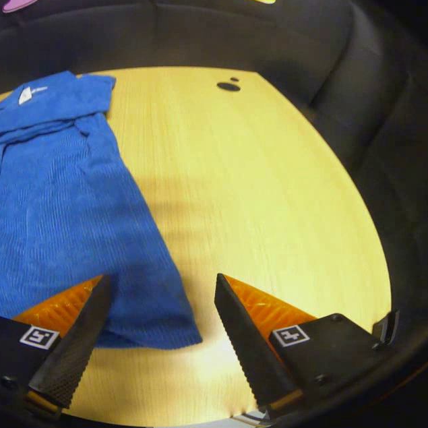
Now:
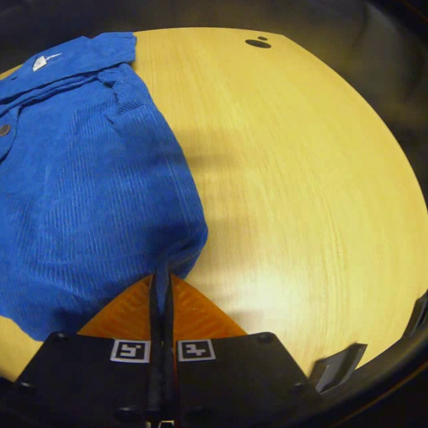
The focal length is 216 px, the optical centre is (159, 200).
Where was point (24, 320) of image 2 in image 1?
hidden
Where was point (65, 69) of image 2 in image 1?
[47, 111]
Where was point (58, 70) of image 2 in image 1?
[41, 111]
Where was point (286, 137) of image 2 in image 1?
[239, 185]
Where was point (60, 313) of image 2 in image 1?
hidden
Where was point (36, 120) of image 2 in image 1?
[19, 162]
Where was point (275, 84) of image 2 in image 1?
[237, 131]
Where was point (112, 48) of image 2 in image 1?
[91, 94]
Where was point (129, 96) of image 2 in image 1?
[100, 150]
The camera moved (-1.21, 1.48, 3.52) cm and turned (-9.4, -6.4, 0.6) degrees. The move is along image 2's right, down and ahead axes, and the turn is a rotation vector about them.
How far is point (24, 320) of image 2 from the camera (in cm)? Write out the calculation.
In image 1: hidden, so can't triangulate
Estimated depth ≈ 12.3 cm
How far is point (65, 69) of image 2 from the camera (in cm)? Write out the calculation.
In image 1: (47, 111)
Lens distortion: too large to triangulate
Estimated depth ≈ 29.1 cm
